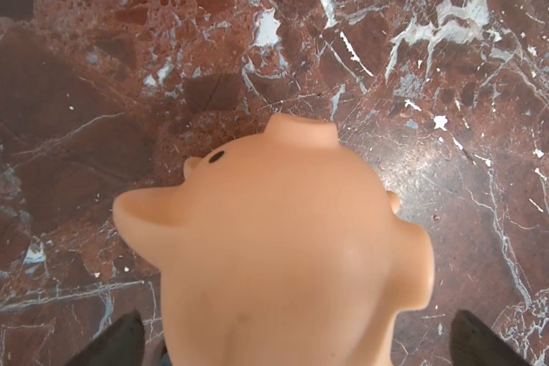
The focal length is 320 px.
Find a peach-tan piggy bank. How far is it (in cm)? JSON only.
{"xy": [282, 249], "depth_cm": 10.3}
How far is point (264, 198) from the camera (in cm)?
10.8
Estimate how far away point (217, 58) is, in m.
0.18
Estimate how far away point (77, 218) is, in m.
0.18
